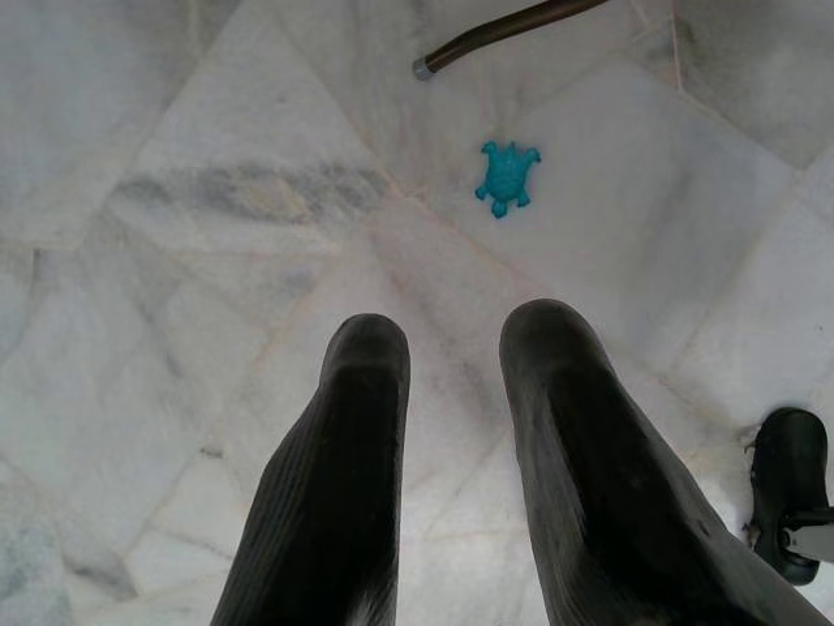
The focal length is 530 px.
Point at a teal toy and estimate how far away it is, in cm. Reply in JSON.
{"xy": [511, 163], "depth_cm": 64.9}
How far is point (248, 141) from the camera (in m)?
0.724
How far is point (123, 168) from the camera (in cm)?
75.7
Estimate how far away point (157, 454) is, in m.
0.739
